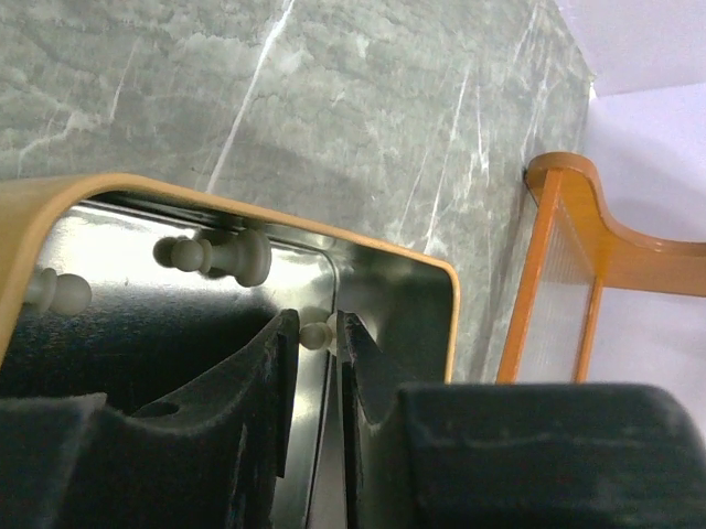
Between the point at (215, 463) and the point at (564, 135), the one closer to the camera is the point at (215, 463).
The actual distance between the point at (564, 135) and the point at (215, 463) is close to 0.40 m.
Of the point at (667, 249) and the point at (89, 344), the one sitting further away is the point at (667, 249).
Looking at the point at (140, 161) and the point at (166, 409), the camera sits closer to the point at (166, 409).
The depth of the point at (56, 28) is 0.10 m.
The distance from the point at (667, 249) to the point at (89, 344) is 0.37 m.
